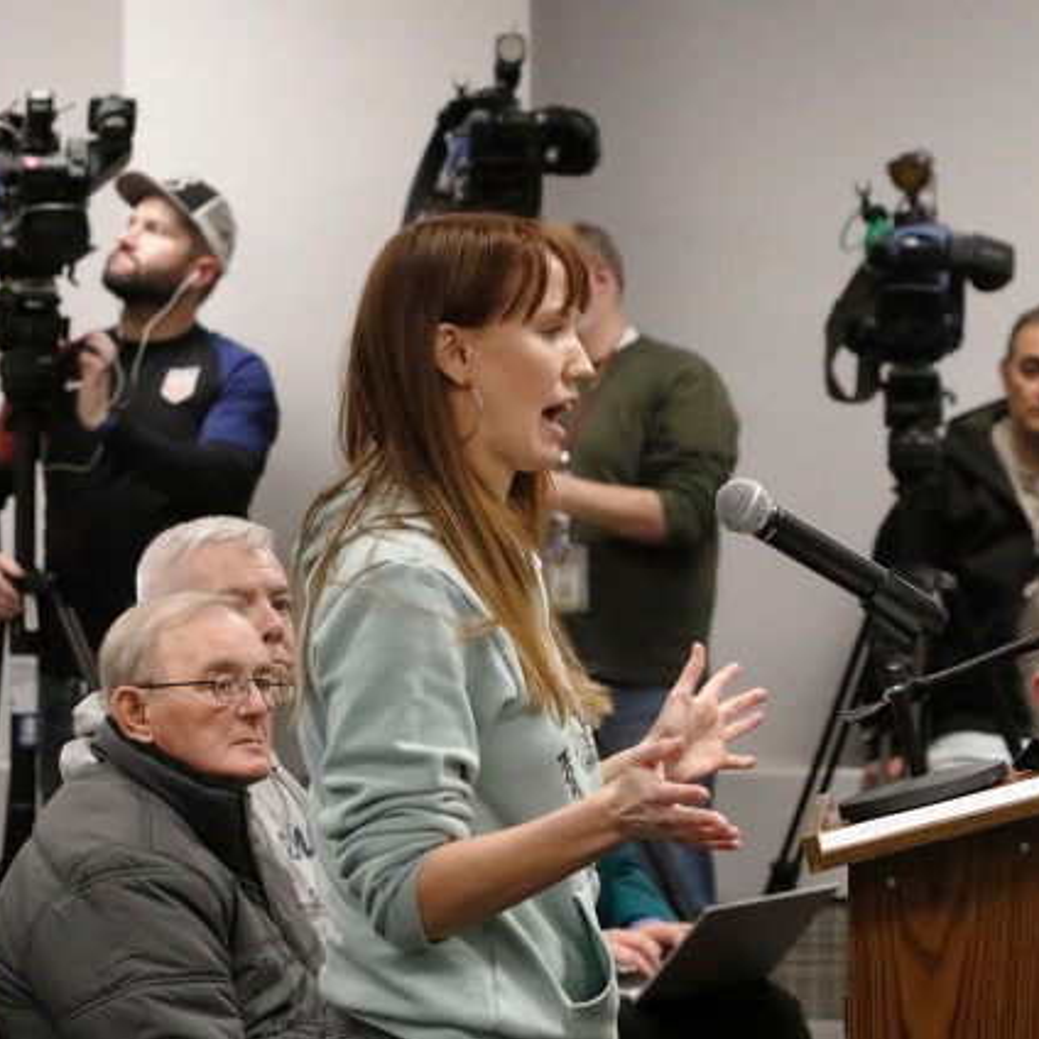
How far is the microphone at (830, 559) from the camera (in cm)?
291.2
